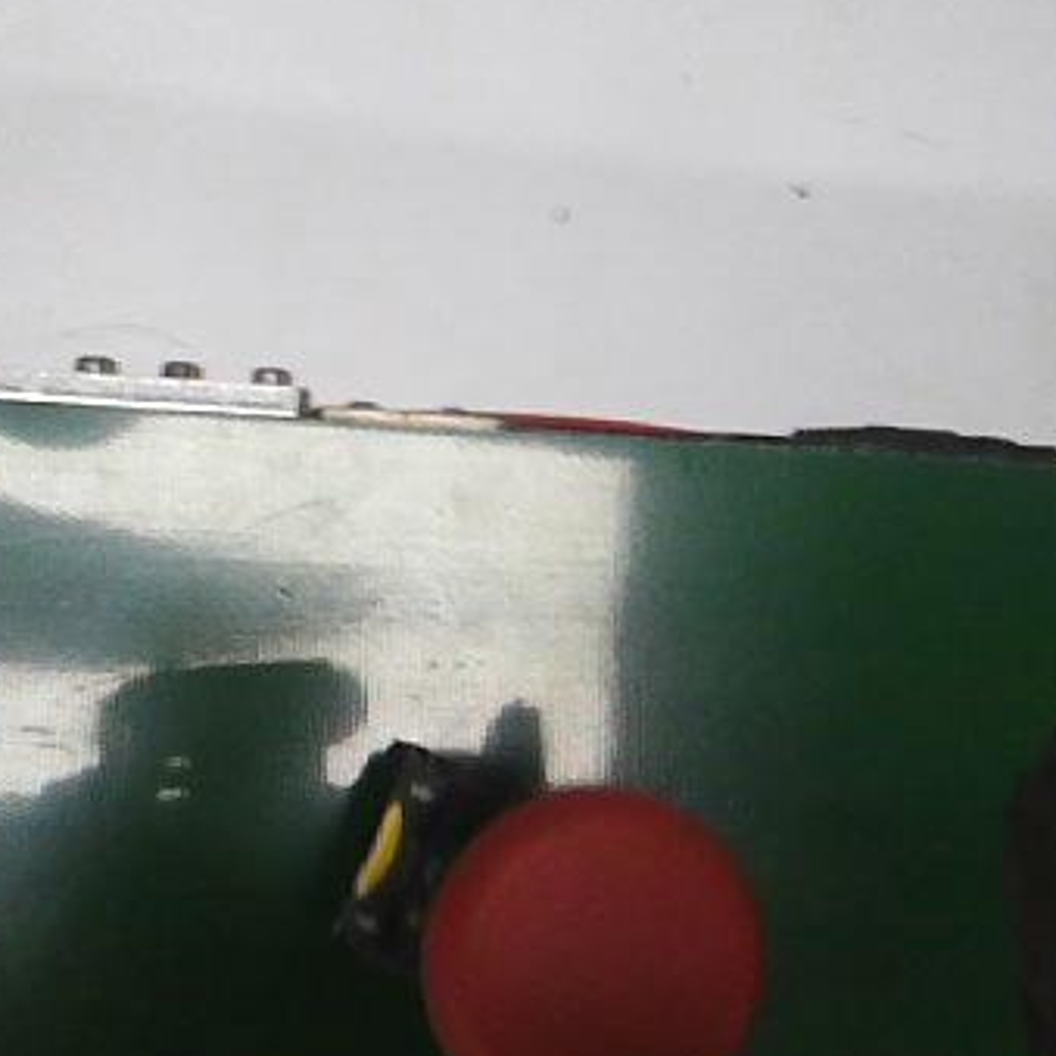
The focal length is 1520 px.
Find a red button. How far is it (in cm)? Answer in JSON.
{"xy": [590, 942], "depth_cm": 18.1}
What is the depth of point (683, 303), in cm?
33.0
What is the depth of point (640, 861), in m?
0.185
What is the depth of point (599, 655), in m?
0.247
